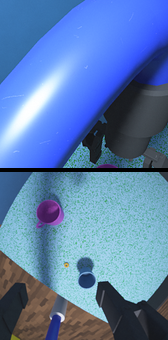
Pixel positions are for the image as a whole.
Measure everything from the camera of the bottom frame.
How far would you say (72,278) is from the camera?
0.502m

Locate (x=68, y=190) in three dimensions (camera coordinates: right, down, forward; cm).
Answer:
(-5.5, -29.2, 41.1)

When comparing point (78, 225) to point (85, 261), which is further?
point (85, 261)

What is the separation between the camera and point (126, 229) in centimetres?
46.4

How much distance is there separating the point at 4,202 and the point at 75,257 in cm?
74.0

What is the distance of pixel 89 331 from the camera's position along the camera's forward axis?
1.454m

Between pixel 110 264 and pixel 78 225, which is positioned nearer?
pixel 78 225

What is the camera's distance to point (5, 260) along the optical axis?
1129 mm

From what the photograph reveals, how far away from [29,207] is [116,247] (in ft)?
1.461

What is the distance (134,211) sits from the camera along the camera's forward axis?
447mm

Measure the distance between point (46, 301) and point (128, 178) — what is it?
1514 mm

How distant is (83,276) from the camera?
0.498 m

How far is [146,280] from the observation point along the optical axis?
20.82 inches

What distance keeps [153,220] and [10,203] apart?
41.36 inches

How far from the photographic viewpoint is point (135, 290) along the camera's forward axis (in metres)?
0.539

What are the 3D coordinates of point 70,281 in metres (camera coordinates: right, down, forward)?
(-0.063, 0.124, 0.506)
